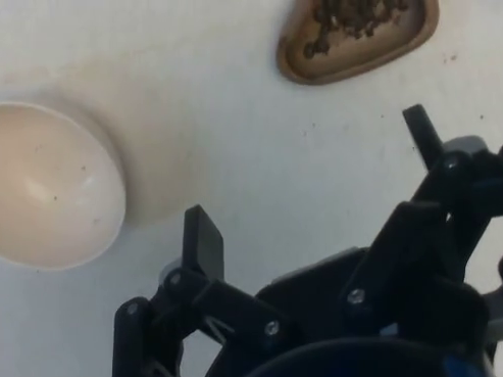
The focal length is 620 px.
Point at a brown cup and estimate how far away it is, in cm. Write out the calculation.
Position in the image: (351, 39)
Opposite edges: (280, 42), (423, 42)
Size in the image = 423 - 280 = 143 px
Real size: about 8.5 cm
Distance from the camera = focal length * real size / size in the image = 620 * 8.5 / 143 = 36.9 cm
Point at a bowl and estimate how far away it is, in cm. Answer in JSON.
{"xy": [30, 183], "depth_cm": 44.9}
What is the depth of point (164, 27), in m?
0.387
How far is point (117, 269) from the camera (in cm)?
49.3
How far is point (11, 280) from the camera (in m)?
0.507
